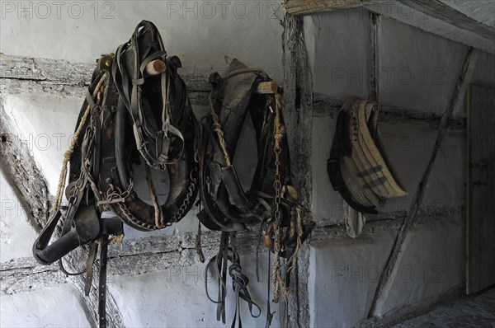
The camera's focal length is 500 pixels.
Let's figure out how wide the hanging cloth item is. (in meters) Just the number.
0.28
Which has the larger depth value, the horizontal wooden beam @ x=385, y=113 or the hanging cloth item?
horizontal wooden beam
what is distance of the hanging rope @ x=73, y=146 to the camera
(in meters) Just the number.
1.70
